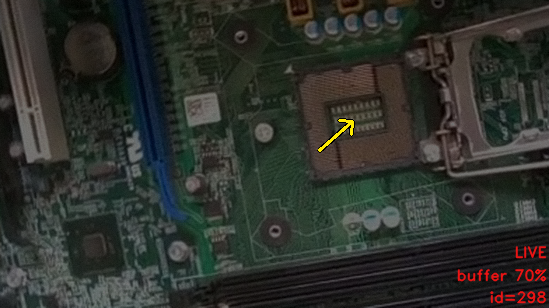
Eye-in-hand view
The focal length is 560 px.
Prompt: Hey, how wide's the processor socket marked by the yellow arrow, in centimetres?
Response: 4.0 cm

